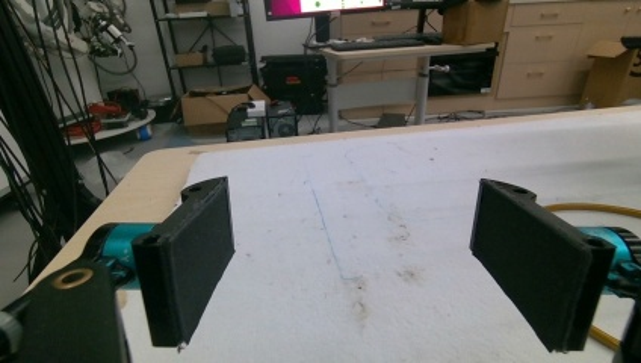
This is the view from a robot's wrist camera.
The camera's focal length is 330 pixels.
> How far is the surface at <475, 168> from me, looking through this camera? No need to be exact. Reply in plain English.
Around 0.36 metres.
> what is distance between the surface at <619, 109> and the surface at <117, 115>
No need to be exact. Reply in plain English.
Around 2.86 metres, point to point.
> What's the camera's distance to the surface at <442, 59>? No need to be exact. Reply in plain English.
Looks like 2.69 metres.
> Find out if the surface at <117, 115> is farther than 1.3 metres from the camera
yes
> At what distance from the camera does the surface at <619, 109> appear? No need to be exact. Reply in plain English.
Looks like 0.52 metres.
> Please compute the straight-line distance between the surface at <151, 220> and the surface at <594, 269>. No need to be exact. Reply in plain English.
My estimate is 0.35 metres.
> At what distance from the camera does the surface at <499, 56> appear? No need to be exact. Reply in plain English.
Estimated at 2.69 metres.
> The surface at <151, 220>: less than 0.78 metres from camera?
yes
